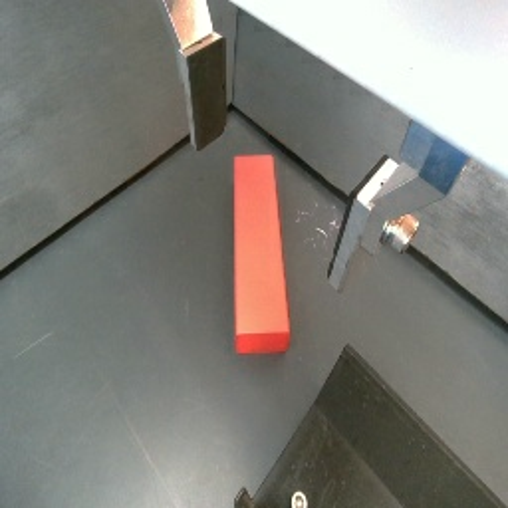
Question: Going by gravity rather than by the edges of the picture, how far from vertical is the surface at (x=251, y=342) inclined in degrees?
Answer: 6

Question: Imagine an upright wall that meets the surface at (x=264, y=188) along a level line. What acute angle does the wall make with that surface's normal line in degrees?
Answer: 1

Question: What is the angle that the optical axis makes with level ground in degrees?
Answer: 52

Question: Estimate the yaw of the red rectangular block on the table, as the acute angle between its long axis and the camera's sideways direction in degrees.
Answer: 87

